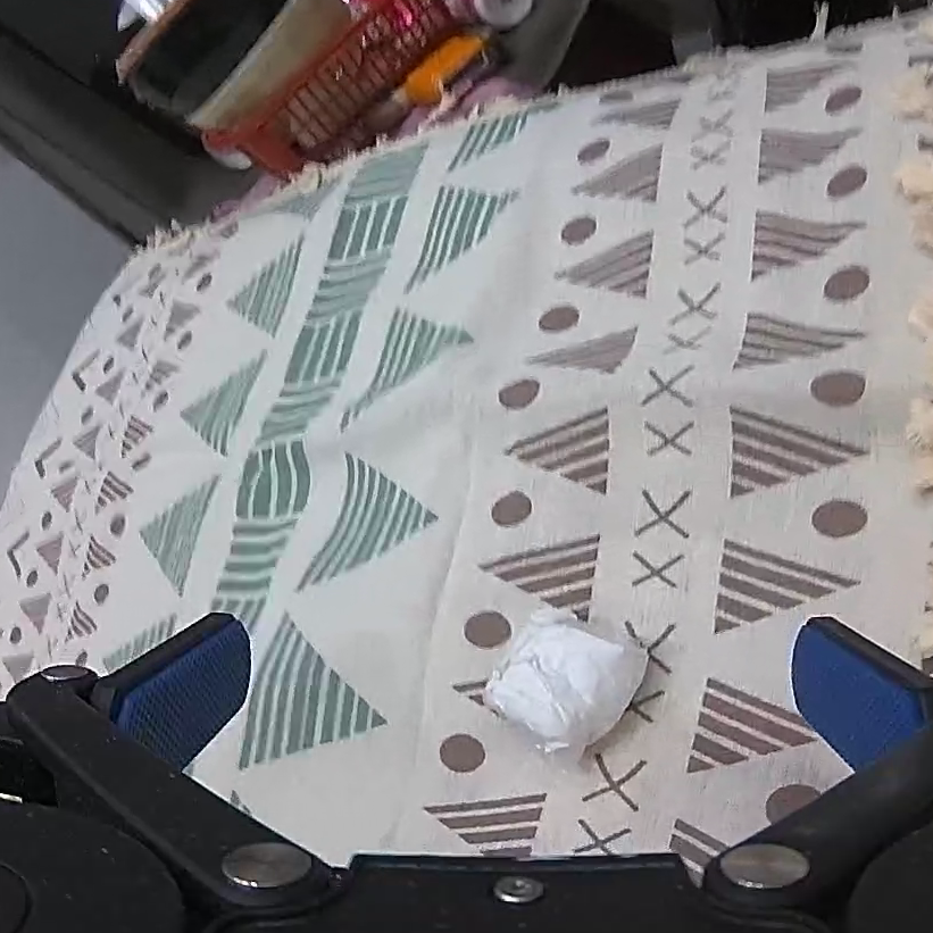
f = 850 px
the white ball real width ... 4.1 centimetres
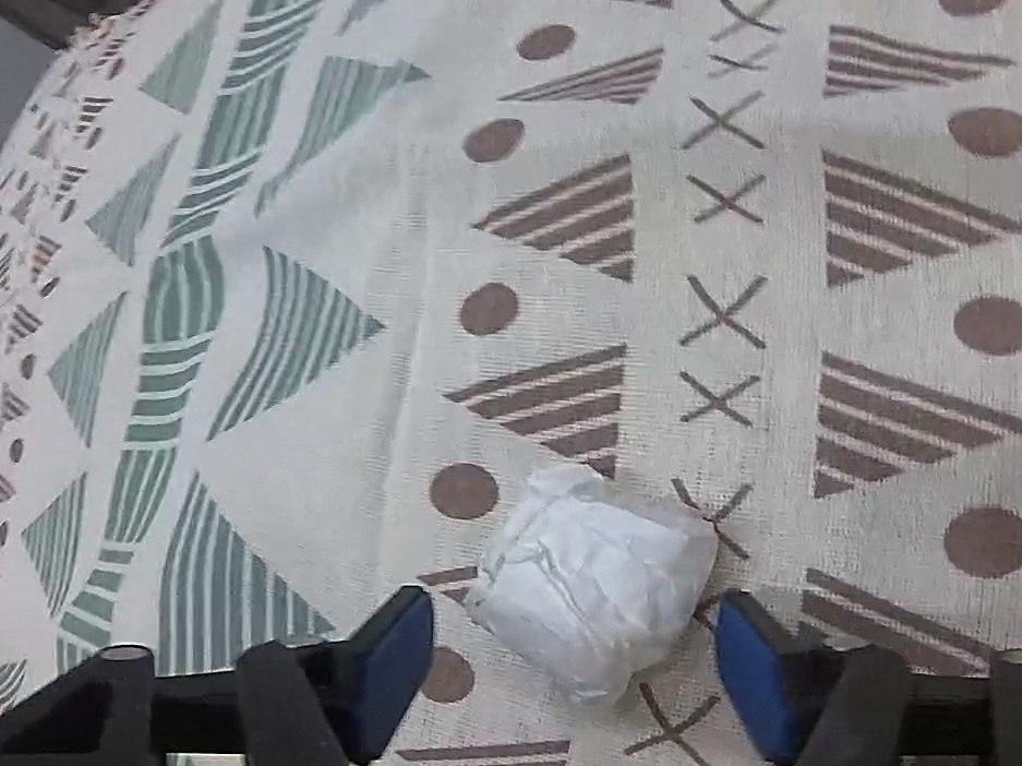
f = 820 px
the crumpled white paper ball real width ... 4.1 centimetres
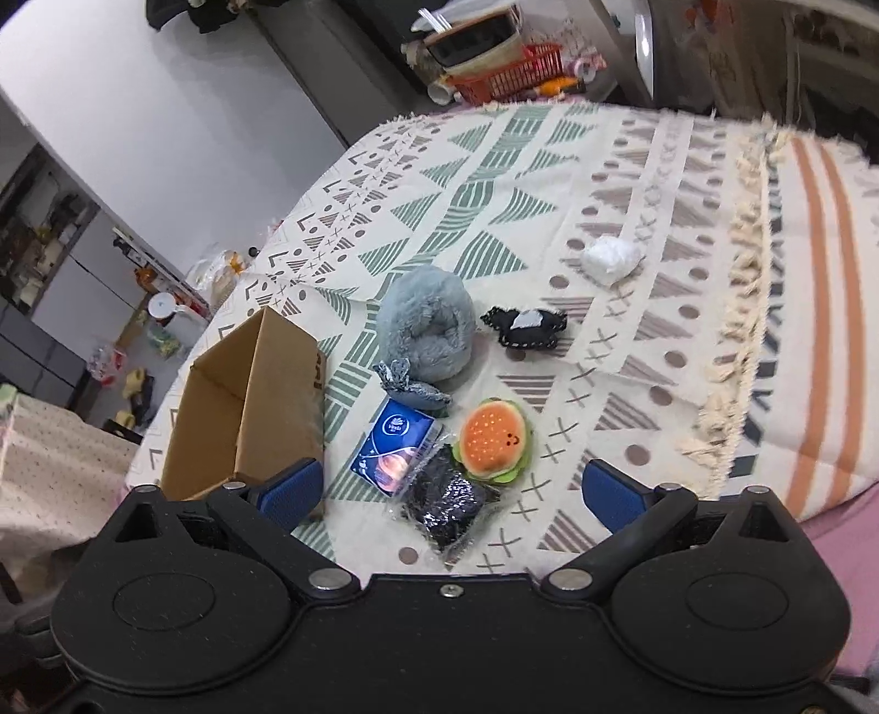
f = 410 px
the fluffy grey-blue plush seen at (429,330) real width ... 7.5 centimetres
